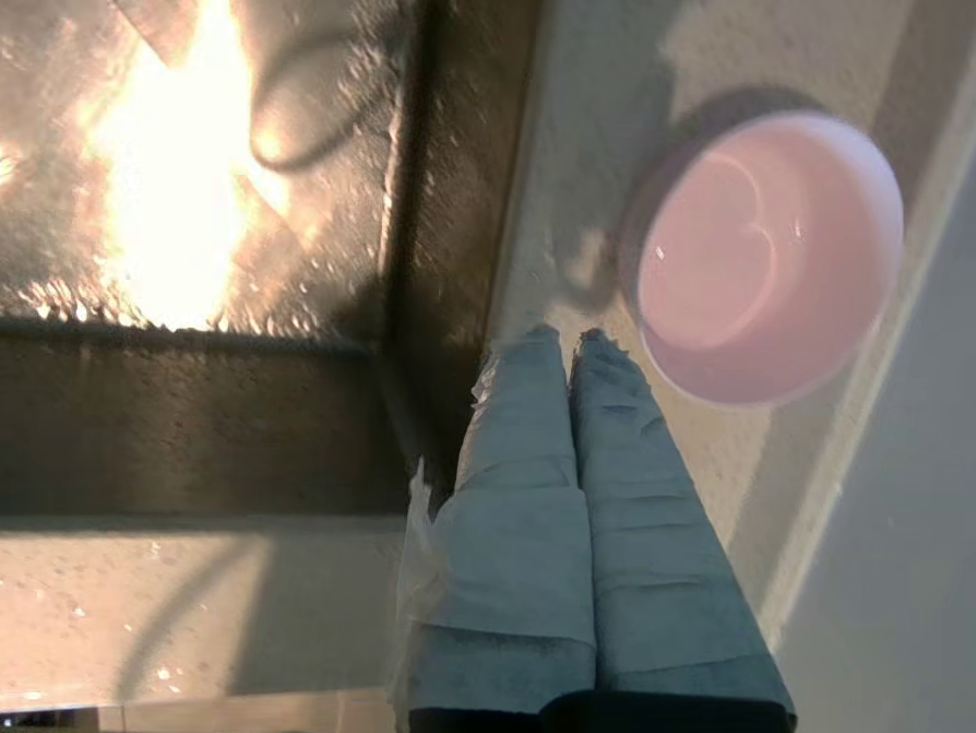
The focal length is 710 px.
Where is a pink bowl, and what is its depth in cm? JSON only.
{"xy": [758, 253], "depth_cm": 33.0}
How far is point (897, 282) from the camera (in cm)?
31.6
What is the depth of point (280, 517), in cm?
34.0
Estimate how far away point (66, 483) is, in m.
0.338
